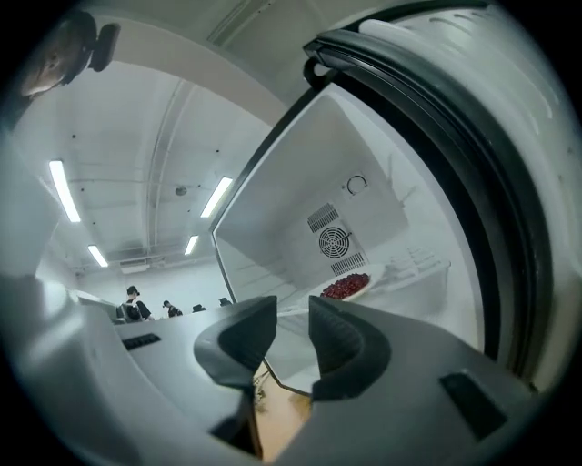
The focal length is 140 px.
Input: The red food located at x=346, y=288 is how far from the camera?
Output: The red food located at x=346, y=288 sits about 19.1cm away.
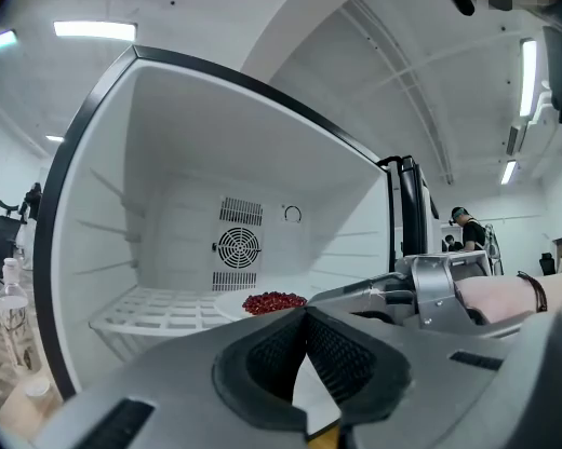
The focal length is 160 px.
Input: Pixel x=238, y=281 is how far from the camera?
Output: Pixel x=238, y=281 sits about 31.0cm away.
